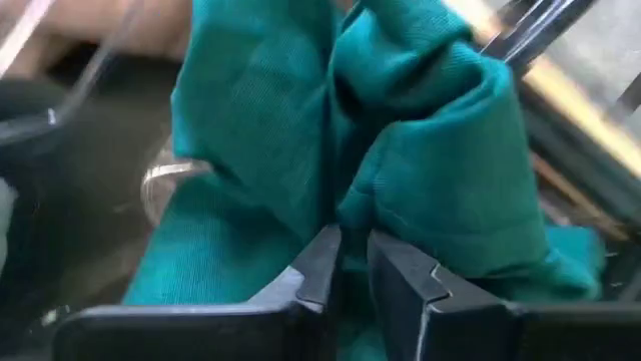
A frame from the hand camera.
Q: From this vantage point, how far off is the spot at [590, 38]?
A: 17.4cm
Q: At what distance from the camera does the teal towel seen at [402, 171] appear?
A: 10.3cm
Q: the depth at the spot at [211, 208]?
A: 11.7cm
Q: I need to know which is nearer the camera, the spot at [283, 23] or the spot at [557, 17].
A: the spot at [283, 23]
Q: Depth estimate for the spot at [520, 233], please.
A: 10.6cm
